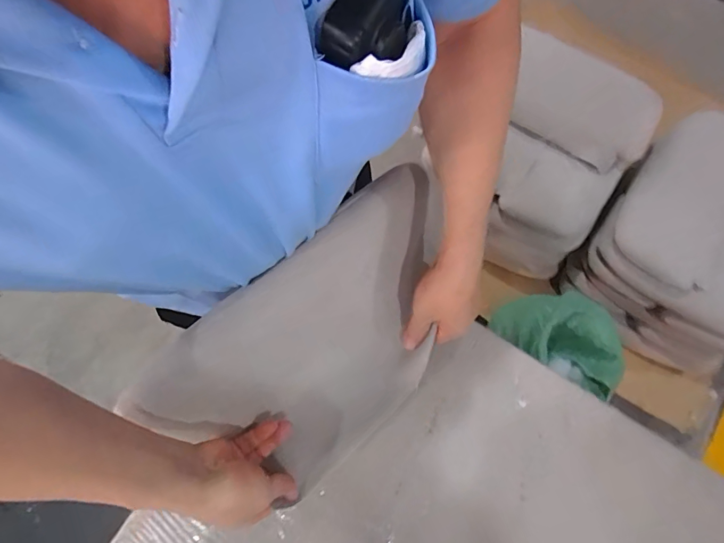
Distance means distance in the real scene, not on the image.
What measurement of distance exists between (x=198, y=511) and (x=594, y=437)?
47.2 centimetres

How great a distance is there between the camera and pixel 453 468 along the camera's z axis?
0.54 metres

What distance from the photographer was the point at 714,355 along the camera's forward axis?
1050 mm

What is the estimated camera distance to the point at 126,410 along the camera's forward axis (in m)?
0.41

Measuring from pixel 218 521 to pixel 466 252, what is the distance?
343mm

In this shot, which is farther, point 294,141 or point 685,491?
point 685,491

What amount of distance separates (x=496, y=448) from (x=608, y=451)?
0.445 feet

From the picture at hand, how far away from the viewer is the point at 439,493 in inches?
21.04

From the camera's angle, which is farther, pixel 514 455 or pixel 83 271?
pixel 514 455

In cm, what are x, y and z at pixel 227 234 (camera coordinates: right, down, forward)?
(-9.7, -2.7, 30.4)

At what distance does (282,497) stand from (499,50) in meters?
0.49

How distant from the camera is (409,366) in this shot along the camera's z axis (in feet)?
1.70

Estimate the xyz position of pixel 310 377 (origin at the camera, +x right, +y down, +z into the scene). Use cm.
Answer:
(-6.2, 12.6, 50.2)

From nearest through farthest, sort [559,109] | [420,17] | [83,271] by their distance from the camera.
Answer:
[420,17] → [83,271] → [559,109]

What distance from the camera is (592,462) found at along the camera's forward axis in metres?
0.53

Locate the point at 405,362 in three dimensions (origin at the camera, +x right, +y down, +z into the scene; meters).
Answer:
(0.054, 0.112, 0.519)

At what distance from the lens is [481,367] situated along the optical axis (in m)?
0.58

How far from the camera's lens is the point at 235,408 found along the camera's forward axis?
459 millimetres

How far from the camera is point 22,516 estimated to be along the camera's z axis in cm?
123.1

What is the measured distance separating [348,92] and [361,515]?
508 millimetres

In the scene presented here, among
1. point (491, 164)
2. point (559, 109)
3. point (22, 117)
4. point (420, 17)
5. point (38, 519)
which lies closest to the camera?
point (22, 117)

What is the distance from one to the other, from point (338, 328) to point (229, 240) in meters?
0.22

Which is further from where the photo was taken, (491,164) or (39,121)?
(491,164)
